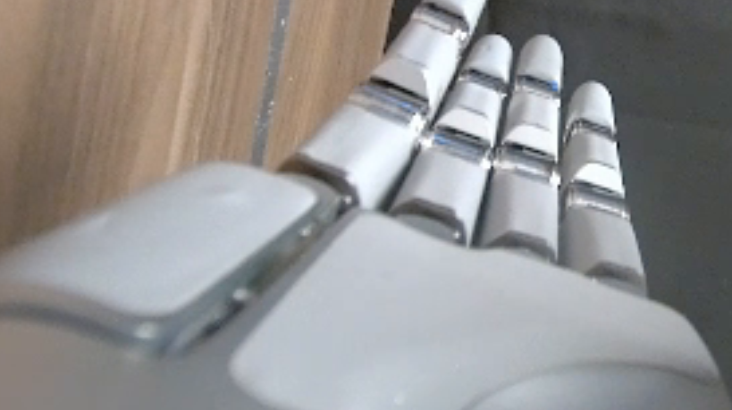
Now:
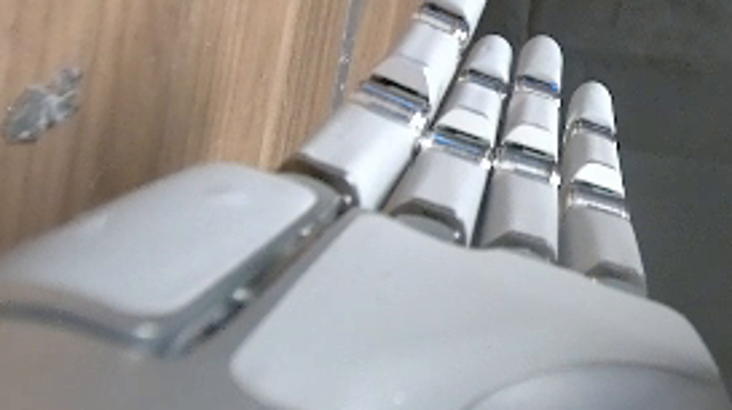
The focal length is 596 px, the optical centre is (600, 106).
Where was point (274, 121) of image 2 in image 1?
[198, 49]
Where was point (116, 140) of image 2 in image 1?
out of view
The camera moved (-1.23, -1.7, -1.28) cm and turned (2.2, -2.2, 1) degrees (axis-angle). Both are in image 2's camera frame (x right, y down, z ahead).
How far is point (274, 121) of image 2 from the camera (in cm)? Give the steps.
Same point in image 1: (198, 49)
Lens distortion: small
Without the rotation = (198, 49) rotated by (-2.2, 2.2, -1) degrees = (231, 80)
Shift in x = 231 - 274 = -43 px
Pixels from centre = 231 - 600 = -369 px
Depth = (focal length * move right - pixels from centre * move ahead) / shift = (596 * (-1.23) - (-369) * (-1.28)) / (-43) = (-733.08 - 472.32) / (-43) = -1205.4 / (-43) = 28.0 cm
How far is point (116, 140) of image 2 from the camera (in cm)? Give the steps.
Same point in image 1: out of view, so can't triangulate
Estimated depth ≈ 17.9 cm
